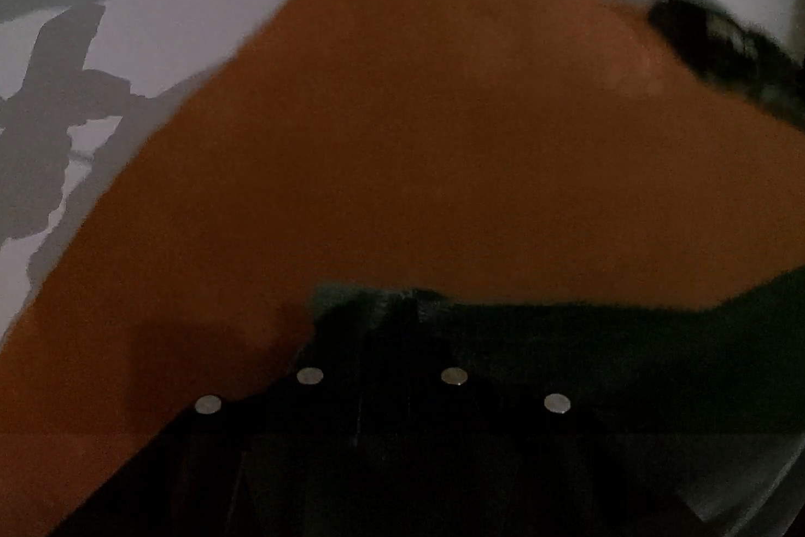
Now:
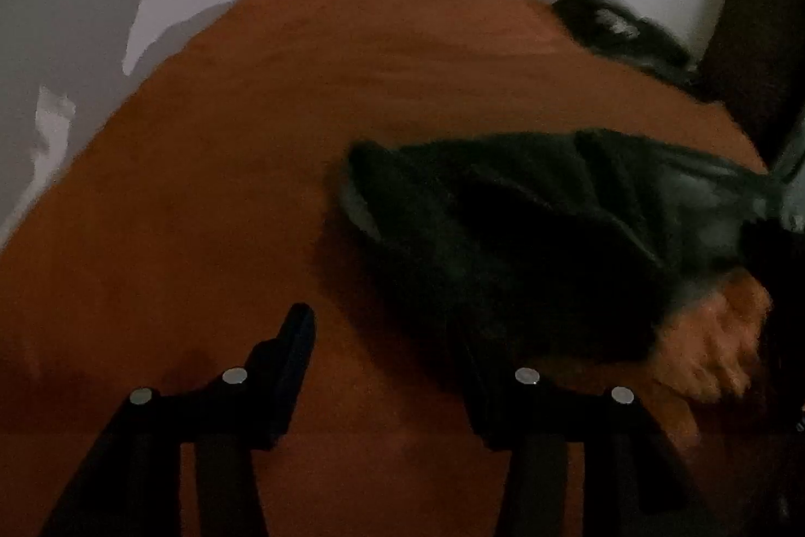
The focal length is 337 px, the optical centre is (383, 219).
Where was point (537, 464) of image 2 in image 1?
on the gripper
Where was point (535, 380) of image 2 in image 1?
on the gripper
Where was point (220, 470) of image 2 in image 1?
on the gripper
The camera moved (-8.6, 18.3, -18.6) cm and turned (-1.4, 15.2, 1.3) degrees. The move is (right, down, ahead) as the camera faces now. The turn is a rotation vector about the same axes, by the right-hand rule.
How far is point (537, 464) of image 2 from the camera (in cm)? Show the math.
Same point in image 1: it moves with the camera, so can't triangulate
Depth by eye ≈ 5.0 cm
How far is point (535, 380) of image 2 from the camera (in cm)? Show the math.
Same point in image 1: it moves with the camera, so can't triangulate
Depth by eye ≈ 7.5 cm
